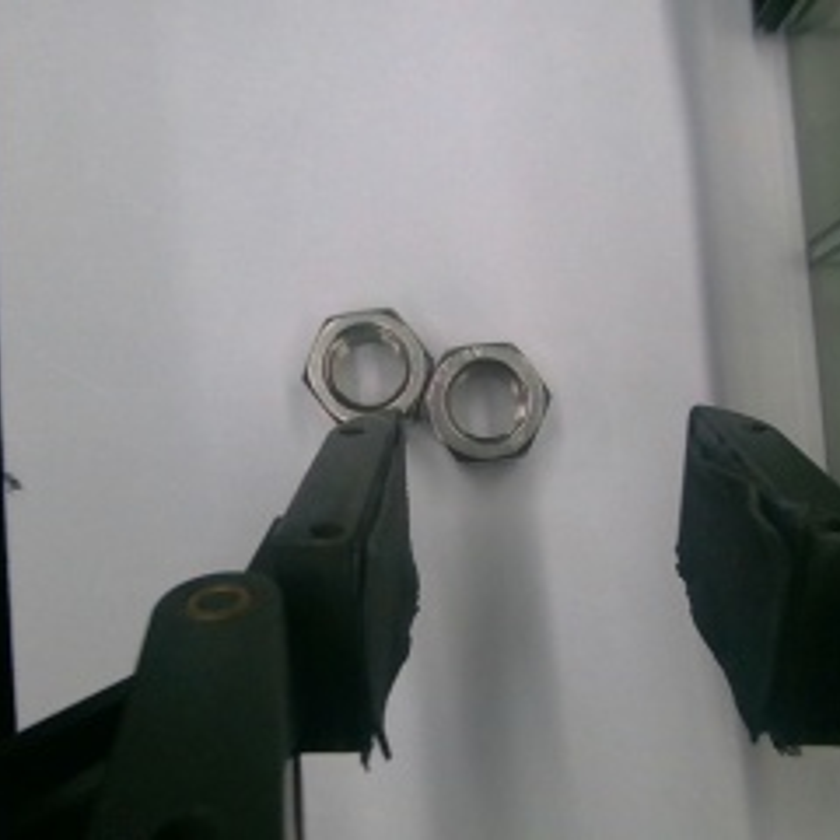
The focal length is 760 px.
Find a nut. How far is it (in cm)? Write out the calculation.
Location: (474, 446)
Endpoints: (428, 402), (547, 402)
Size in pixels = 547 - 428 = 119 px
True size ~ 2.2 cm
Distance = focal length * true size / size in pixels = 760 * 2.2 / 119 = 14.1 cm
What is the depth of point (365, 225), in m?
0.148
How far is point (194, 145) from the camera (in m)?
0.148
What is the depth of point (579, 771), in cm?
14.4
